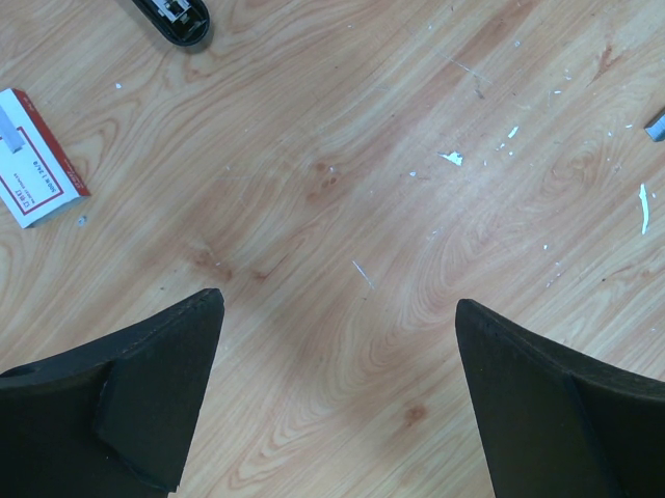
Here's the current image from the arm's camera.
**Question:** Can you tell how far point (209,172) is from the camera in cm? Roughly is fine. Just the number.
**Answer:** 25

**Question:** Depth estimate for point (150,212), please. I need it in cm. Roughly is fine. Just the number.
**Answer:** 25

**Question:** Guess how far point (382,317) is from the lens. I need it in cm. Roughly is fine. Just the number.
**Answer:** 27

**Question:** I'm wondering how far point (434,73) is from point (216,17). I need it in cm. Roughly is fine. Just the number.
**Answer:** 14

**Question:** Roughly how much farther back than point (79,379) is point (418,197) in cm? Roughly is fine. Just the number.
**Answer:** 19

